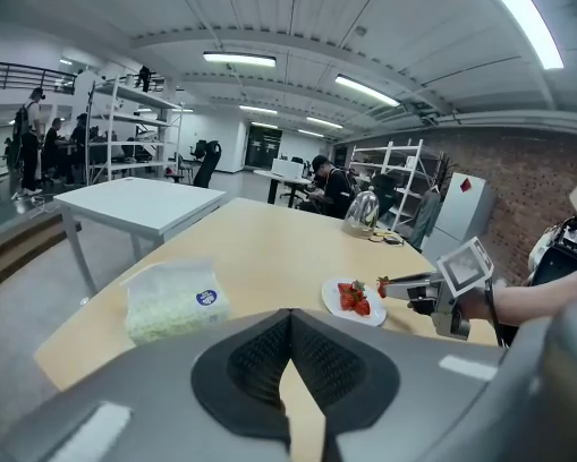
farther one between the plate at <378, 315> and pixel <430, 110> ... Pixel <430, 110>
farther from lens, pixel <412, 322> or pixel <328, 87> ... Pixel <328, 87>
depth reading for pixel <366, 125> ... 4.6 m
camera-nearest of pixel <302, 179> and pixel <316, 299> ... Pixel <316, 299>
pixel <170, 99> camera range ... 3.0 m
